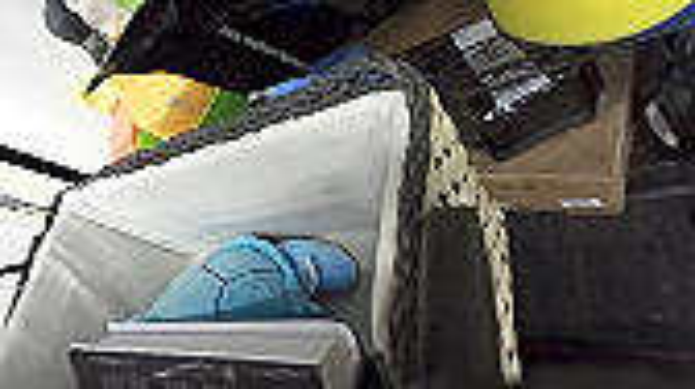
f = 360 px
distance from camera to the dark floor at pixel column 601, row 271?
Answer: ~70.7 centimetres
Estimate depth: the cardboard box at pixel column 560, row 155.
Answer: ~50.2 centimetres
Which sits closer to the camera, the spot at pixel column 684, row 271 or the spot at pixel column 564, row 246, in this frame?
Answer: The spot at pixel column 684, row 271
